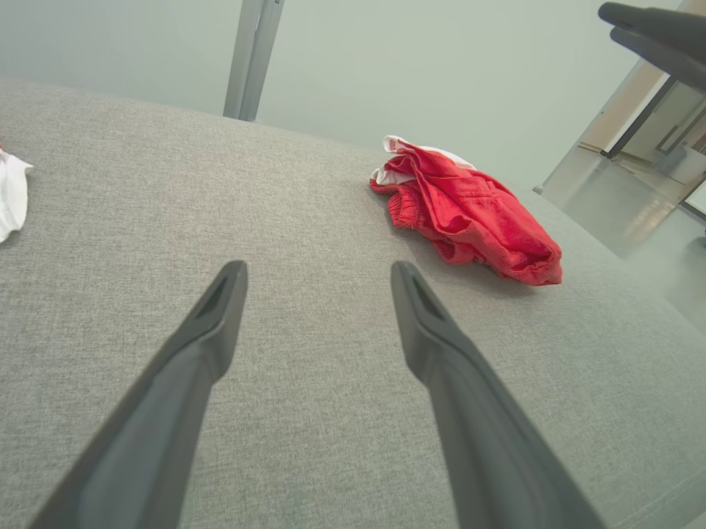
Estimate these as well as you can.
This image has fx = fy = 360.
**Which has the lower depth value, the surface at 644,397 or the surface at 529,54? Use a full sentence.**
The surface at 644,397 and the surface at 529,54 differ in depth, and the closer of them is the surface at 644,397.

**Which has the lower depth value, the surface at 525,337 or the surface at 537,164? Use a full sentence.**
The surface at 525,337 and the surface at 537,164 differ in depth, and the closer of them is the surface at 525,337.

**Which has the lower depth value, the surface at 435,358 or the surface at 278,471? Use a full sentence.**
The surface at 435,358 and the surface at 278,471 differ in depth, and the closer of them is the surface at 435,358.

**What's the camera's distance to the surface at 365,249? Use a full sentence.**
The surface at 365,249 has a depth from the camera of 30.1 cm.

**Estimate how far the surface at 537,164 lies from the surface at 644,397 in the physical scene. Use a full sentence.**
A string stretched from the surface at 644,397 to the surface at 537,164 would measure 99.6 cm.

